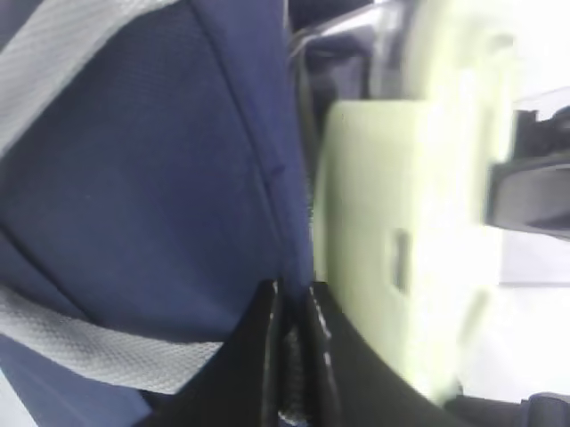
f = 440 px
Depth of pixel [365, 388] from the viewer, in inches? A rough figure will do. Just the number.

3

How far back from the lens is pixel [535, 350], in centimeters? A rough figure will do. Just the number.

100

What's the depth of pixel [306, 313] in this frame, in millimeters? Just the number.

102

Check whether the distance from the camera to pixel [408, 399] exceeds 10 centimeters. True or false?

False

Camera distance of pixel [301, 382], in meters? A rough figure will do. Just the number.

0.10

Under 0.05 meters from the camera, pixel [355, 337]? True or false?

False

